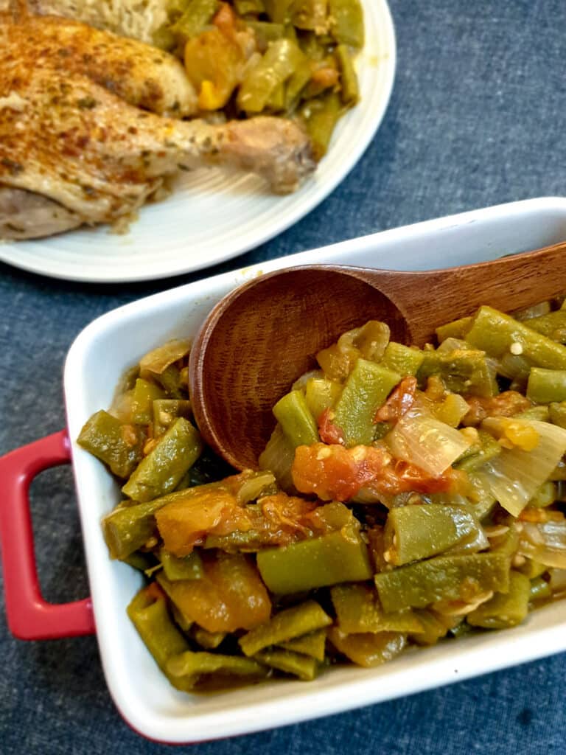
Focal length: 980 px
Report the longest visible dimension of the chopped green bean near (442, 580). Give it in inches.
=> About 1.5 in
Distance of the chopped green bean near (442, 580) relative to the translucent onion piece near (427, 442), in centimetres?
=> About 4.1 cm
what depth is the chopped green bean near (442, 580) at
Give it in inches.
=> About 11.3 in
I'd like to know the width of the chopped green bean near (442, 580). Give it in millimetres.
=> About 13 mm
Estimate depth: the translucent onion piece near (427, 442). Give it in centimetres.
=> About 29.3 cm
